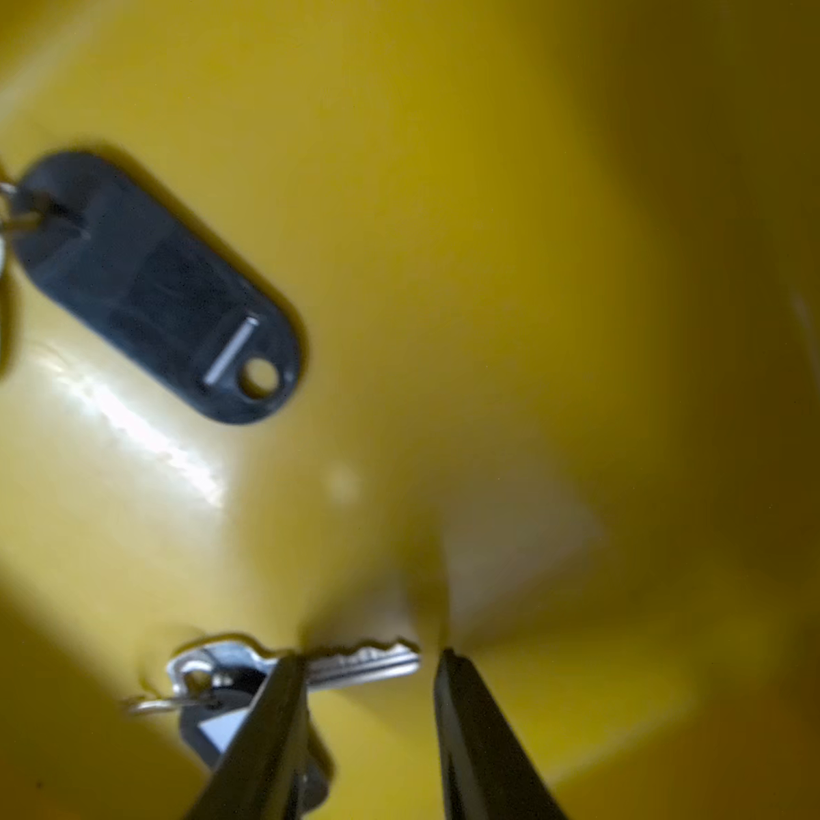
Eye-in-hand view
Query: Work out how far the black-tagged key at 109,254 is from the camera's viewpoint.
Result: 0.073 m
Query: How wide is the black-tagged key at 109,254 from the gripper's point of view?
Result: 0.022 m
